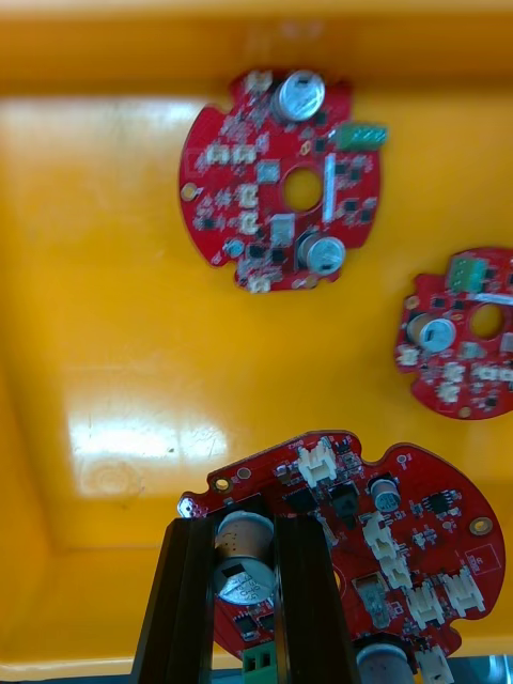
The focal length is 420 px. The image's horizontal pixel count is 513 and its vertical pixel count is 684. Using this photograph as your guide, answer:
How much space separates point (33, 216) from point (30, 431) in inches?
4.77

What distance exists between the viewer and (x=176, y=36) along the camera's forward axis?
0.129 meters

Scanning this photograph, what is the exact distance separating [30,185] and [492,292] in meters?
0.225

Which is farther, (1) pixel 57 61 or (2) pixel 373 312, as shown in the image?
(2) pixel 373 312

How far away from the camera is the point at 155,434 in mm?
240

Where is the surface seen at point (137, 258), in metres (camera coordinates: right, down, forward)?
(-0.052, -0.035, 0.201)

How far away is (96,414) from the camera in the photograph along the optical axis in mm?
234

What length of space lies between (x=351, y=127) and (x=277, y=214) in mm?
46

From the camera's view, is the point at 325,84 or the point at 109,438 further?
the point at 109,438

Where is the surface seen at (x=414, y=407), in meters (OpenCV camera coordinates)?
(0.096, 0.043, 0.239)

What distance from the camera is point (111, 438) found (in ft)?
0.789

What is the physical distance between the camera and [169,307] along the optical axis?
0.690 ft

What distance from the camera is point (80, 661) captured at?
22.0 centimetres

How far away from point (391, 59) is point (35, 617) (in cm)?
32.9

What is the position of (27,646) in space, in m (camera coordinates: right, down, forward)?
(-0.119, 0.171, 0.226)

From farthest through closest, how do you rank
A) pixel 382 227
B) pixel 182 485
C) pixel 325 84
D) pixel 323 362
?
1. pixel 182 485
2. pixel 323 362
3. pixel 382 227
4. pixel 325 84

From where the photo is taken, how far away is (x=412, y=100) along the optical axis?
17.9 cm

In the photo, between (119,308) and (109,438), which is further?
(109,438)

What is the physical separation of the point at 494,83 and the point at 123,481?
277mm

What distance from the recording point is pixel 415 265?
0.207 m

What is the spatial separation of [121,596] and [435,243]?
266 millimetres

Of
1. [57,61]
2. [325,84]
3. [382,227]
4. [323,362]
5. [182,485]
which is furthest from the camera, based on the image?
[182,485]

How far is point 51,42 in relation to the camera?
13.1 centimetres
